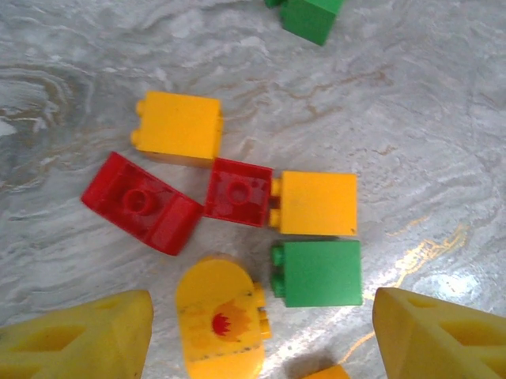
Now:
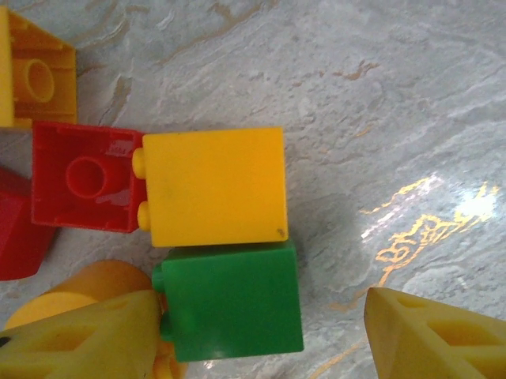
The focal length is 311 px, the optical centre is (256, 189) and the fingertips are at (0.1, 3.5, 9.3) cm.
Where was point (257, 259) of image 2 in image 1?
[339, 244]
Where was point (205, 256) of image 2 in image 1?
[310, 241]
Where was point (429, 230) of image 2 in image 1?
[428, 250]
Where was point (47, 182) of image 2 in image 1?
[214, 193]
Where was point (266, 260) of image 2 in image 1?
[344, 246]
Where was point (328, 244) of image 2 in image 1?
[366, 253]
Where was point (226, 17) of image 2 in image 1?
[313, 113]
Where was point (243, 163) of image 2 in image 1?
[335, 191]
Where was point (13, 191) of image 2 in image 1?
[186, 197]
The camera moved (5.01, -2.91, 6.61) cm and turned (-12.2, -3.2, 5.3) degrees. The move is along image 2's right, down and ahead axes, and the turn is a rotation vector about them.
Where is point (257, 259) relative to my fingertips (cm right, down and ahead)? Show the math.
Same point in image 1: (339, 244)
Lens distortion: small
Corrected for the turn = (339, 244) rotated by (12.2, 3.2, -5.3) degrees = (359, 169)
Disparity in x = 359 - 257 = 102 px
Pixels from centre = 359 - 256 = 103 px
Depth = (focal length × move right - pixels from centre × move ahead) / disparity = (311 × 5.01 - 103 × 6.61) / 102 = (1558.11 - 680.83) / 102 = 877.28 / 102 = 8.6 cm
Right of the camera = (x - centre x) × depth / focal length = (257 - 256) × 8.6 / 311 = 0.0 cm
Down from the camera = (y - centre y) × depth / focal length = (259 - 189) × 8.6 / 311 = 1.9 cm
From the fingertips = (right, down, depth) - fingertips = (0.0, 1.9, 8.6) - (0.1, 3.5, 9.3) = (-0.1, -1.6, -0.7) cm
Is that point where the fingertips would close? maybe
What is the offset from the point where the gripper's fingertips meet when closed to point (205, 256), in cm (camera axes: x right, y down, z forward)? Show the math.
Same point in image 1: (310, 241)
Lens distortion: small
Corrected for the turn = (310, 241) rotated by (12.2, 3.2, -5.3) degrees = (329, 169)
Disparity in x = 329 - 205 = 124 px
Pixels from centre = 329 - 256 = 73 px
Depth = (focal length × move right - pixels from centre × move ahead) / disparity = (311 × 5.01 - 73 × 6.61) / 124 = (1558.11 - 482.53) / 124 = 1075.58 / 124 = 8.7 cm
Right of the camera = (x - centre x) × depth / focal length = (205 - 256) × 8.7 / 311 = -1.4 cm
Down from the camera = (y - centre y) × depth / focal length = (256 - 189) × 8.7 / 311 = 1.9 cm
From the fingertips = (right, down, depth) - fingertips = (-1.4, 1.9, 8.7) - (0.1, 3.5, 9.3) = (-1.5, -1.6, -0.6) cm
Is that point where the fingertips would close? maybe
